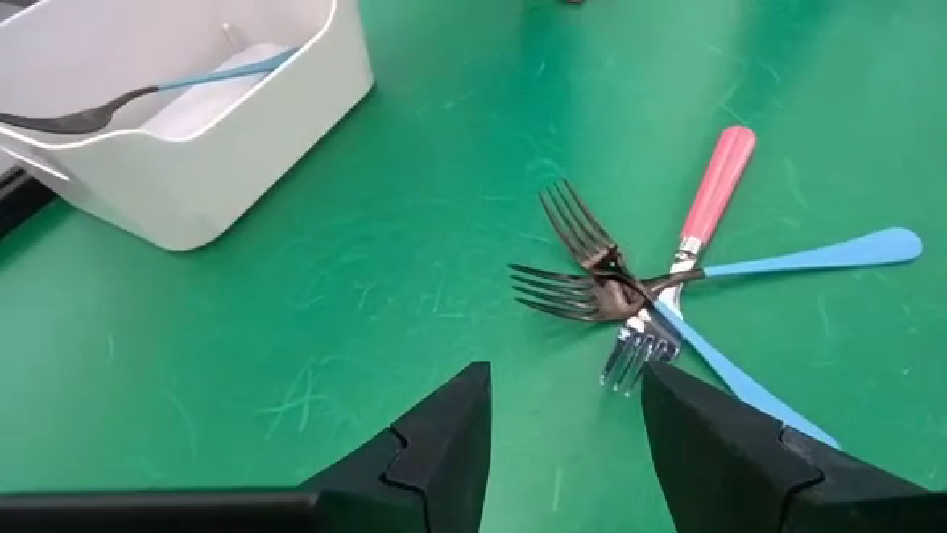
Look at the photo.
Which way does the pink handle seen at (735, 145) travel if it's shoved inward, toward the photo's middle, left or right?
Left
Would shifting the gripper slightly rightward, as seen by the camera, bring it nearer to the pink handle seen at (735, 145)?
Yes
If air were blown at the white bin seen at (169, 174) from the photo's middle outward, which way would the white bin seen at (169, 174) be pushed, right or left?
Left
To centre the white bin seen at (169, 174) by extending the frame, which side should I extend, right or left?
Left
